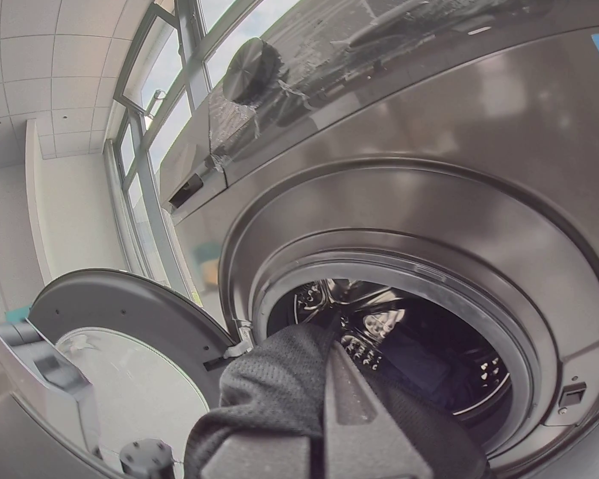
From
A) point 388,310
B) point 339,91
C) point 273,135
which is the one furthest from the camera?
point 388,310

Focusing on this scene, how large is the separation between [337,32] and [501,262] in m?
0.180

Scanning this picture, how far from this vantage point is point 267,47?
140mm

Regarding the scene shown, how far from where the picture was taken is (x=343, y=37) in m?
0.104

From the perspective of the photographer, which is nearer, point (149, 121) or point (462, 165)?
point (462, 165)

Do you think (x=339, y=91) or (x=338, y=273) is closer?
(x=339, y=91)

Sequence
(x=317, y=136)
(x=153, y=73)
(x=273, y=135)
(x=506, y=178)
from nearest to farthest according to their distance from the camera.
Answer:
(x=506, y=178) < (x=317, y=136) < (x=273, y=135) < (x=153, y=73)

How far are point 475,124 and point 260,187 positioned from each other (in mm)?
169

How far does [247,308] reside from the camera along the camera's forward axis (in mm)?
297

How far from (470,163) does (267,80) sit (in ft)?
0.507

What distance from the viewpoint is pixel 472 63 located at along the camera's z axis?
0.244 feet

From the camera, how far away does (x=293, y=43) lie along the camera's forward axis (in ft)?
0.426

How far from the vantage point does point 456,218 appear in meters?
0.115

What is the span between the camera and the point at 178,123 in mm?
1676

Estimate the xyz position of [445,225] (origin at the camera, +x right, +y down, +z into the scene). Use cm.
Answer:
(9.1, -0.7, 12.1)

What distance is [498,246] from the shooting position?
0.103 metres

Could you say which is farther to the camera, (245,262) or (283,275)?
(245,262)

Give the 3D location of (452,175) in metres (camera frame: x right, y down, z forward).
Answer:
(0.087, -0.035, 0.106)

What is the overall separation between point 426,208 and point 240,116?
16.7 cm

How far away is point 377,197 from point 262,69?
13.2 centimetres

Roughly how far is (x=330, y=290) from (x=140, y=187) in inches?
117.95

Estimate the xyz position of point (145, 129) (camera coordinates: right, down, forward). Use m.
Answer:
(-1.935, -1.323, 2.247)

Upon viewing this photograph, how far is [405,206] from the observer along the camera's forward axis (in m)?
0.133
